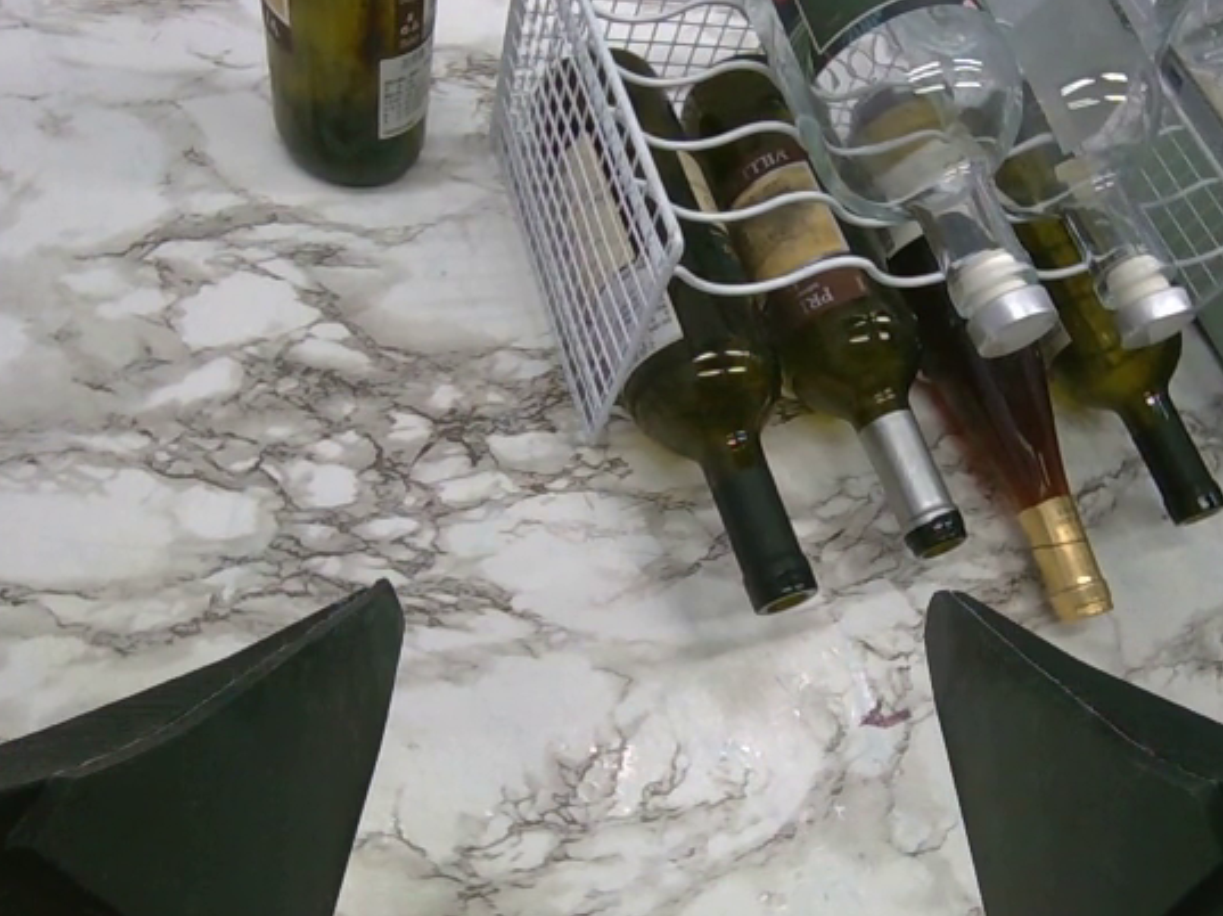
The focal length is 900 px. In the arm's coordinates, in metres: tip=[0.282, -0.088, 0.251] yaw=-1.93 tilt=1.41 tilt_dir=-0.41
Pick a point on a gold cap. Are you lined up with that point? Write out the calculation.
Gold cap: at (1076, 589)
Where the gripper would land, going straight down: (496, 843)
Offset right in the picture ~ 0.273 m
Offset up in the picture ~ 0.131 m
Picture right, in the arm's axes = (cos(yaw), sin(yaw)) = (cos(-1.93), sin(-1.93)) = (-0.352, -0.936)
Picture up, in the arm's axes = (-sin(yaw), cos(yaw)) = (0.936, -0.352)
Move = offset right * picture right + offset up * picture up = 0.273 * (-0.352, -0.936) + 0.131 * (0.936, -0.352) = (0.027, -0.302) m
Target = tip + move = (0.282, -0.088) + (0.027, -0.302) = (0.309, -0.390) m
Length of the move = sqrt(0.027**2 + (-0.302)**2) = 0.303 m
Lined up (within 0.02 m)? 0.303 >= 0.02, so no
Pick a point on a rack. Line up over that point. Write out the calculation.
Rack: at (586, 14)
Where the gripper would land, going straight down: (496, 843)
Offset right in the picture ~ -0.017 m, after correcting for the viewing angle (in raw pixels, the point is right of the landing spot)
Offset up in the picture ~ 0.280 m
Picture right, in the arm's axes = (cos(yaw), sin(yaw)) = (cos(-1.93), sin(-1.93)) = (-0.352, -0.936)
Picture up, in the arm's axes = (-sin(yaw), cos(yaw)) = (0.936, -0.352)
Move = offset right * picture right + offset up * picture up = -0.017 * (-0.352, -0.936) + 0.280 * (0.936, -0.352) = (0.268, -0.083) m
Target = tip + move = (0.282, -0.088) + (0.268, -0.083) = (0.550, -0.171) m
Length of the move = sqrt(0.268**2 + (-0.083)**2) = 0.281 m
Already lined up (within 0.02 m)? 0.281 >= 0.02, so no
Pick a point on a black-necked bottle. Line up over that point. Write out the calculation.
Black-necked bottle: at (347, 3)
Where the gripper would land, going straight down: (496, 843)
Offset right in the picture ~ -0.113 m
Offset up in the picture ~ 0.307 m
Picture right, in the arm's axes = (cos(yaw), sin(yaw)) = (cos(-1.93), sin(-1.93)) = (-0.352, -0.936)
Picture up, in the arm's axes = (-sin(yaw), cos(yaw)) = (0.936, -0.352)
Move = offset right * picture right + offset up * picture up = -0.113 * (-0.352, -0.936) + 0.307 * (0.936, -0.352) = (0.327, -0.002) m
Target = tip + move = (0.282, -0.088) + (0.327, -0.002) = (0.609, -0.090) m
Length of the move = sqrt(0.327**2 + (-0.002)**2) = 0.327 m
Already lined up (within 0.02 m)? 0.327 >= 0.02, so no
